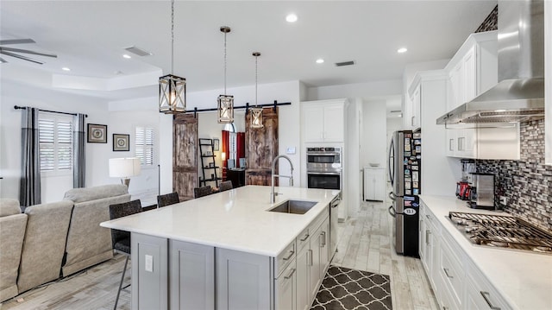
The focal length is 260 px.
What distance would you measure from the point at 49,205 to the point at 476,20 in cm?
501

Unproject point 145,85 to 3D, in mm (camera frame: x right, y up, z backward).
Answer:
(-2819, 1489, -5578)

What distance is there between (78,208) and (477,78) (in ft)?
13.9

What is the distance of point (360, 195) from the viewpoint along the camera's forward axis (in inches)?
250

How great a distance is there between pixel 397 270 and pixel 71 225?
3.86 metres

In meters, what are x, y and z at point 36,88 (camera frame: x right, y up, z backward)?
(-5.25, 1.46, -5.68)

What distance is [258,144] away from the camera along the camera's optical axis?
5648mm

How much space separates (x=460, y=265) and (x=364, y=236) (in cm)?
294

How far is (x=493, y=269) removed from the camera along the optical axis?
1277 millimetres

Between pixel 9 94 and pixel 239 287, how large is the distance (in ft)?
22.1

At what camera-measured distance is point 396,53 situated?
3854 millimetres

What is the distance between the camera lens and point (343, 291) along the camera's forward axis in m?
2.74

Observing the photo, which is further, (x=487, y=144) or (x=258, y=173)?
(x=258, y=173)

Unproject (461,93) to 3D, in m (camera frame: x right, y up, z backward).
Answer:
(1.88, 0.62, -2.62)

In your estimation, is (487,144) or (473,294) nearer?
(473,294)

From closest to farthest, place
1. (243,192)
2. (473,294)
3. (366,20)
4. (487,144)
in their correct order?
(473,294)
(487,144)
(366,20)
(243,192)

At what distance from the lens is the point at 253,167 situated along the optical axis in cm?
568

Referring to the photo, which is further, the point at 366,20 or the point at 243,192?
the point at 243,192

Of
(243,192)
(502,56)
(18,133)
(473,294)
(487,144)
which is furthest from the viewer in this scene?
(18,133)

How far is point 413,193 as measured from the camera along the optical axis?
3555 millimetres

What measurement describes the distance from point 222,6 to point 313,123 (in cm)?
317

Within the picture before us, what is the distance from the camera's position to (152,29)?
313 cm

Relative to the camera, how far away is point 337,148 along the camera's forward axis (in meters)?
5.16
